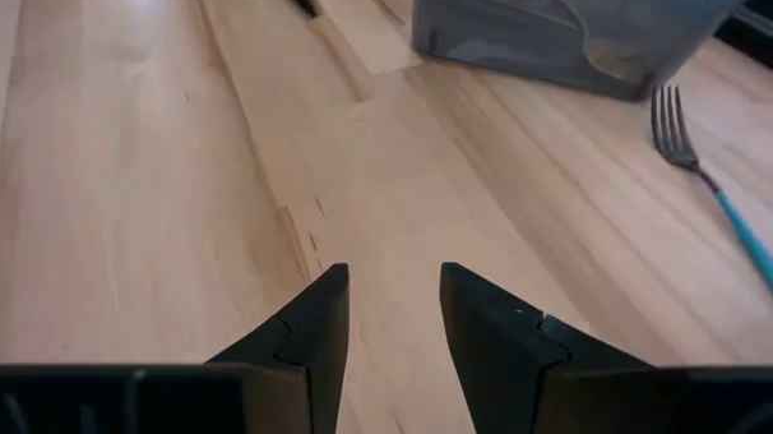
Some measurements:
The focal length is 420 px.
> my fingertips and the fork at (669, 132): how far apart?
25.1 cm
